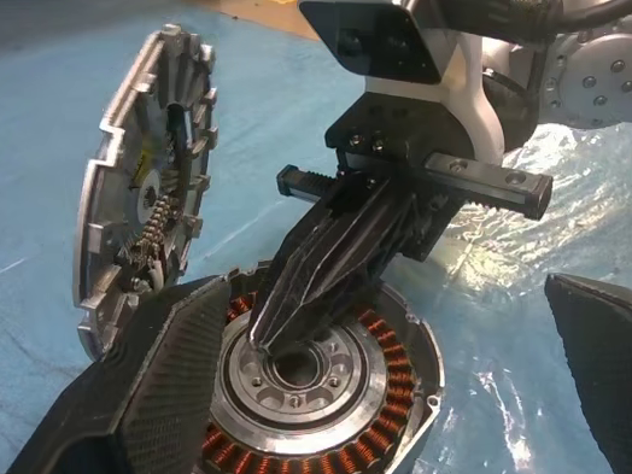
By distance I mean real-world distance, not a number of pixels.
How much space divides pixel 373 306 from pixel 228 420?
0.063 meters

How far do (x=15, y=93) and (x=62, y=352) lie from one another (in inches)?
11.36

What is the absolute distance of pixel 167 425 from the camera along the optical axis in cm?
7.0

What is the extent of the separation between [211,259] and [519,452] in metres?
0.159

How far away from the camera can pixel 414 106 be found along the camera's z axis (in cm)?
17.4

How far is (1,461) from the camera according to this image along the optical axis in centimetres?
15.4

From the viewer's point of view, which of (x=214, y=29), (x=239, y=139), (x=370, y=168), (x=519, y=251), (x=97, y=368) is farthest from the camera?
(x=214, y=29)

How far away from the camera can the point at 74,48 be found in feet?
1.547

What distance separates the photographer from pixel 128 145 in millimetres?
104

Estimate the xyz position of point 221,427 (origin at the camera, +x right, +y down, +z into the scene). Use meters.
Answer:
(-0.028, 0.056, 0.138)

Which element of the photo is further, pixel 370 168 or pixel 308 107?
pixel 308 107

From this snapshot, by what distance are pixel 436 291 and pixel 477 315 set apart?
0.89 inches

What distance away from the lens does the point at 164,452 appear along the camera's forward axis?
6.9 cm

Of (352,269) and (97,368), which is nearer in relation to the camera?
(97,368)

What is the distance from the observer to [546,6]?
0.420 feet

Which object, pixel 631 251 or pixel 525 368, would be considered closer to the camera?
pixel 525 368

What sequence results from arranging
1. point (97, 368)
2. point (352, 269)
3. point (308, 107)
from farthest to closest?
point (308, 107)
point (352, 269)
point (97, 368)

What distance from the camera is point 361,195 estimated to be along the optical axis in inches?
6.77

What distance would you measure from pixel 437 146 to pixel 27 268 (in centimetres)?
19.3

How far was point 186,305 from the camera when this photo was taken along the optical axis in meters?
0.080

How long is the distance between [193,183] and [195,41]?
0.046 m

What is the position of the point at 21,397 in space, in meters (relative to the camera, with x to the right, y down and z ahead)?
(-0.106, 0.058, 0.171)

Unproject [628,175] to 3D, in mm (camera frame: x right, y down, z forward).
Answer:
(227, -45, 329)
